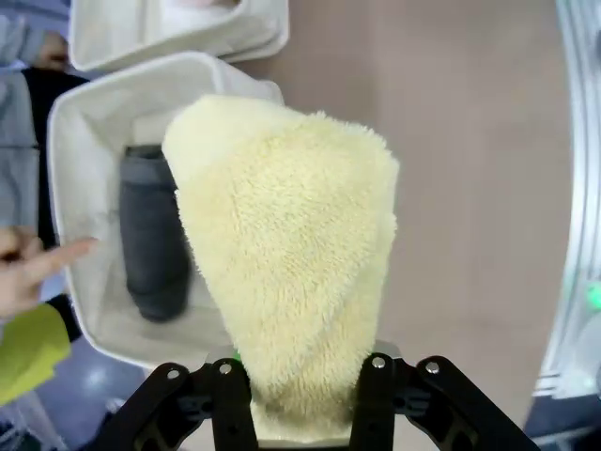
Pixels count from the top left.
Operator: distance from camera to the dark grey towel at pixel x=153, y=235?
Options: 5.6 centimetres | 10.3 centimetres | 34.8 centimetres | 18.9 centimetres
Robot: 34.8 centimetres
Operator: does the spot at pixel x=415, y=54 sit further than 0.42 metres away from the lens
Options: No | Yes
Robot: No
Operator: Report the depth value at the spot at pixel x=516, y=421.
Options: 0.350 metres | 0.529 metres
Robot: 0.350 metres
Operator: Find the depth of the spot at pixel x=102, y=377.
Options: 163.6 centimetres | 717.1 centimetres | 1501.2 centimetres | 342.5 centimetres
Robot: 163.6 centimetres
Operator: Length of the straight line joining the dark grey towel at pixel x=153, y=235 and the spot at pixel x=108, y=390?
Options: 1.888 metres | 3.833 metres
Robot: 1.888 metres
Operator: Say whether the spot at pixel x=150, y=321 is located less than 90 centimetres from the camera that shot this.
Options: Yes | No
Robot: Yes
